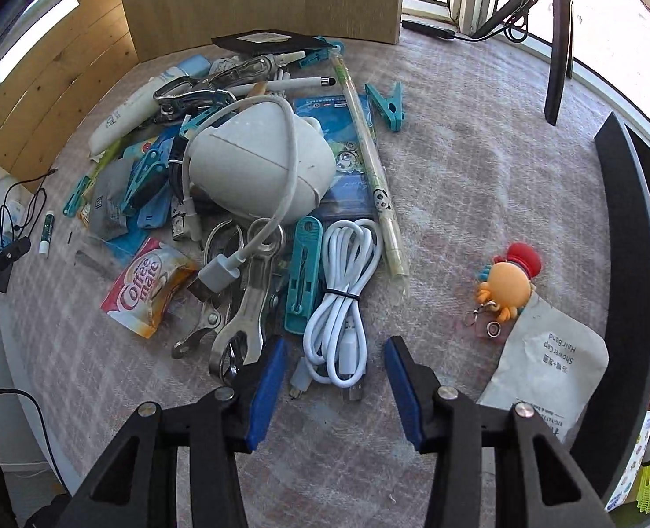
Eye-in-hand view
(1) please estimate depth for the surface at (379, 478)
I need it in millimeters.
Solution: Approx. 103 mm.
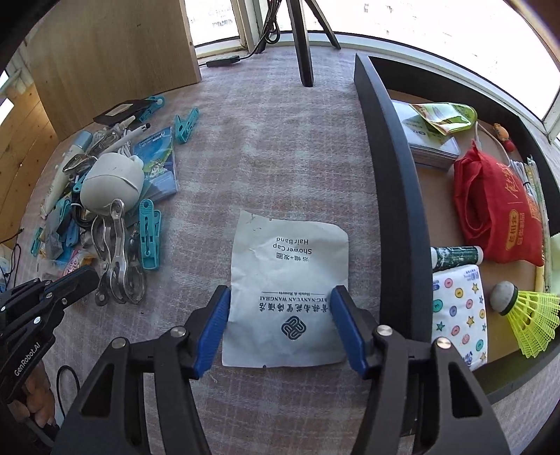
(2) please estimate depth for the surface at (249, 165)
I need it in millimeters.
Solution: Approx. 180 mm.
